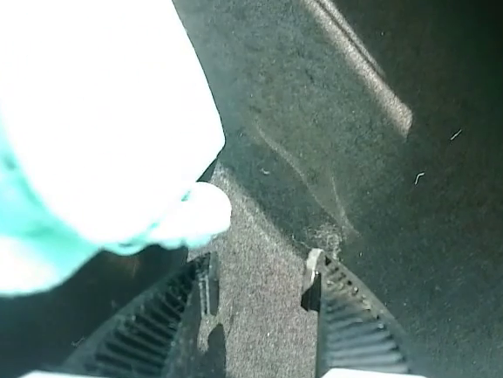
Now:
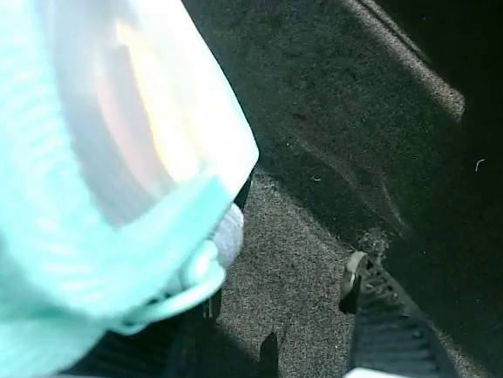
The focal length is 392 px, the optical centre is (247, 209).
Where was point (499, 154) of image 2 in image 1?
[438, 170]
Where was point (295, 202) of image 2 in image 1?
[243, 192]
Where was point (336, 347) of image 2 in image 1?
[268, 336]
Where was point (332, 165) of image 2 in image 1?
[282, 160]
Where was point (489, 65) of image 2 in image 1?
[438, 84]
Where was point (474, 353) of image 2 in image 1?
hidden
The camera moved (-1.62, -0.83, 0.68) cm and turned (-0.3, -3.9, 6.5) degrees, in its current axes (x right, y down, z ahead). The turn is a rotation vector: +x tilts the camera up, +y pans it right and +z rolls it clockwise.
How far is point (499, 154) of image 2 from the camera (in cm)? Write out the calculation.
Same point in image 1: (438, 170)
Lens distortion: small
With the camera's turn undone = (438, 170) rotated by (0.3, 3.9, -6.5) degrees = (466, 143)
Shift in x = 466 - 499 = -33 px
Pixels from centre = 466 - 247 = 219 px
Depth = (focal length · move right - pixels from centre · move ahead) / shift = (392 · (-1.62) - 219 · 0.68) / (-33) = (-635.04 - 148.92) / (-33) = -783.96 / (-33) = 23.8 cm
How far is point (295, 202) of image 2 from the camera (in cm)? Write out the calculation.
Same point in image 1: (243, 192)
Lens distortion: small
With the camera's turn undone = (243, 192) rotated by (0.3, 3.9, -6.5) degrees = (268, 189)
Shift in x = 268 - 295 = -27 px
Pixels from centre = 268 - 247 = 21 px
Depth = (focal length · move right - pixels from centre · move ahead) / shift = (392 · (-1.62) - 21 · 0.68) / (-27) = (-635.04 - 14.28) / (-27) = -649.32 / (-27) = 24.0 cm
